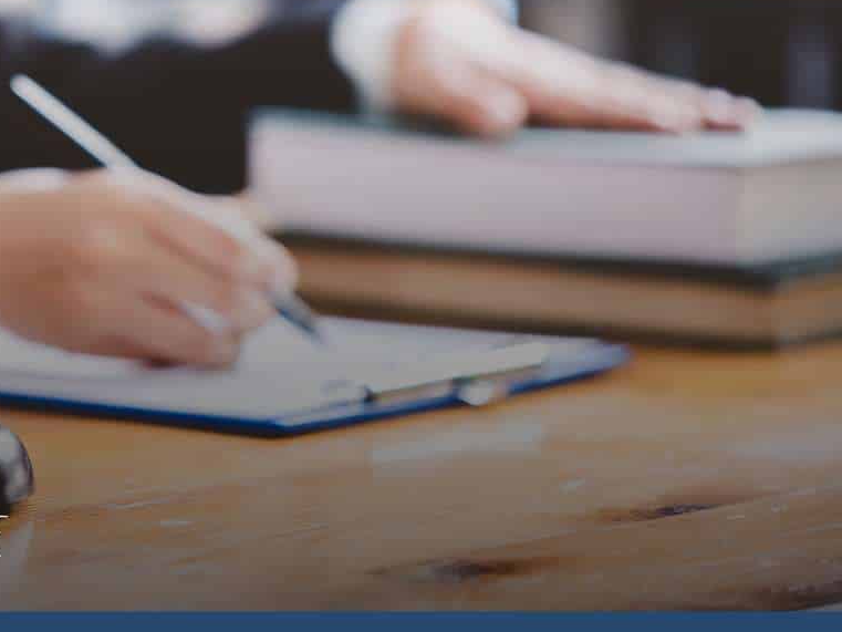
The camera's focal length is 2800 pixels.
depth of the clipboard
Use meters. A rough figure will do. Answer: 0.90 meters
Please tell me the depth of the pen as seen from the camera. Use meters. A rough figure will do. Answer: 0.98 meters
Check which of point x=206, y=250 and point x=210, y=92 is farther from the camera. Answer: point x=210, y=92
Distance of point x=696, y=251 from the lens, in meters? A rough figure will do. Answer: 1.02 meters
